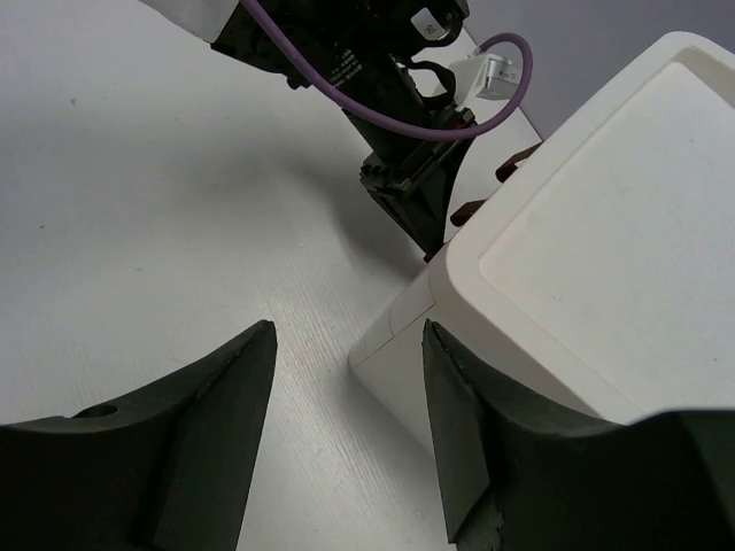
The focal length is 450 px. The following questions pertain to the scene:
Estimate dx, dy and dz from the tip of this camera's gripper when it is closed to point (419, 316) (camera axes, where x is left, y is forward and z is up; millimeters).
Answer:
(-34, 91, -2)

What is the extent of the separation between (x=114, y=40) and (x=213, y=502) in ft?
1.855

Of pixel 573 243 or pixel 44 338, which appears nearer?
pixel 573 243

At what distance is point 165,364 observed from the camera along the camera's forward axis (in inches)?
15.54

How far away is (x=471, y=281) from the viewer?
196mm

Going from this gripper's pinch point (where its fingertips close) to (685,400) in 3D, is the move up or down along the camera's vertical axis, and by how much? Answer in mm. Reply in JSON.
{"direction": "down", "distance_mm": 39}

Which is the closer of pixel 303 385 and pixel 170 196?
pixel 303 385

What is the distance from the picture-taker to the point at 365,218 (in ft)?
1.589

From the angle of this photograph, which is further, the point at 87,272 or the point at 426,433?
the point at 87,272

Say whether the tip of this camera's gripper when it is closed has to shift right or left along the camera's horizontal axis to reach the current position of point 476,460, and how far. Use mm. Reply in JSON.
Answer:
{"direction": "right", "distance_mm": 26}

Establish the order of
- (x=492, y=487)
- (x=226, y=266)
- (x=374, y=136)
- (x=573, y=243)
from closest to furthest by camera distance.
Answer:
(x=492, y=487) < (x=573, y=243) < (x=374, y=136) < (x=226, y=266)

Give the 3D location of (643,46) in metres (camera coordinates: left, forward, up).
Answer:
(-0.267, 0.431, 0.229)

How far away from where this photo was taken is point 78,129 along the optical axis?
0.449 m

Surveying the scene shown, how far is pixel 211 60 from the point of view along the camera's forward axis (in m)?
0.509

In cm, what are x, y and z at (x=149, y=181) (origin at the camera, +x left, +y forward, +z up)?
(21.8, 44.7, 10.0)

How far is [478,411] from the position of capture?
8.0 centimetres

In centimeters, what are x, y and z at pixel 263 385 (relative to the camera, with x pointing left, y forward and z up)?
(3.0, 13.1, -3.0)

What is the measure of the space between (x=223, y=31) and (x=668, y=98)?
281 millimetres

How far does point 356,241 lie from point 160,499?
41.4 cm

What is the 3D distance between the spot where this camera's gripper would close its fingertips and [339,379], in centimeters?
28.4

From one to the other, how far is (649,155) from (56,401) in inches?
18.43

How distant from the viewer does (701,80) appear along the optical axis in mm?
297

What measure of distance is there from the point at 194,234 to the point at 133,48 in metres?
0.237

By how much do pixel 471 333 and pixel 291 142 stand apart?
364 mm

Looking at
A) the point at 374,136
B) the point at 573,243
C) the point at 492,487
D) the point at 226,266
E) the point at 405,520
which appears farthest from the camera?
the point at 226,266

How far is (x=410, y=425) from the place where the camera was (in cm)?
40.1

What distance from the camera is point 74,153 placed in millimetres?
440
